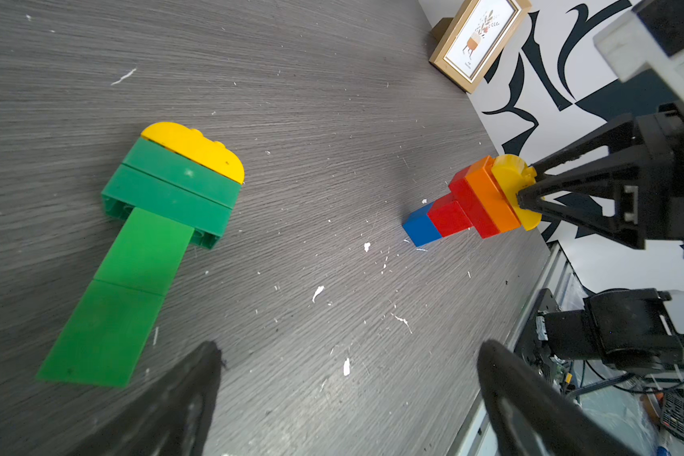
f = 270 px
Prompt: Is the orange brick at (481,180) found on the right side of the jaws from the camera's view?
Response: yes

